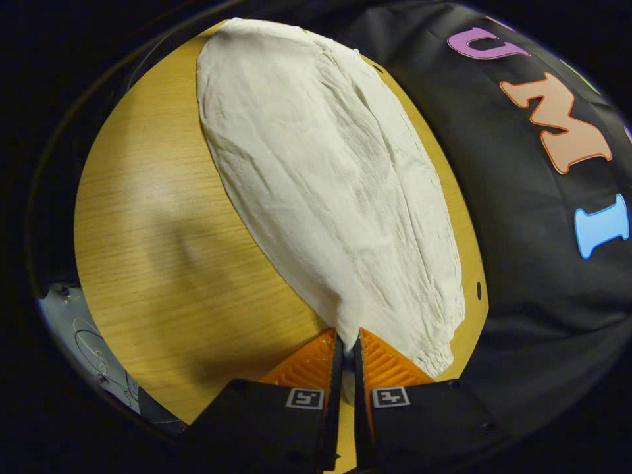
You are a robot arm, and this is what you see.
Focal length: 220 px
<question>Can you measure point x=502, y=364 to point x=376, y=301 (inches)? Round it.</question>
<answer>I'd say 32 inches.</answer>
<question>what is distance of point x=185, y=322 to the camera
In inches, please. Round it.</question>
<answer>That's 4 inches.</answer>
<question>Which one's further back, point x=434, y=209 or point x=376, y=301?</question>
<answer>Looks like point x=434, y=209.</answer>
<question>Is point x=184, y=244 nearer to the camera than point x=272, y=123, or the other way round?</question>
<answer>Point x=184, y=244 is in front.</answer>
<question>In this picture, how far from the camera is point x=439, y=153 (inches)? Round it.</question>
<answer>About 21 inches from the camera.</answer>
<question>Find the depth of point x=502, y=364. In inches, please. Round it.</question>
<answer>Point x=502, y=364 sits about 16 inches away.</answer>
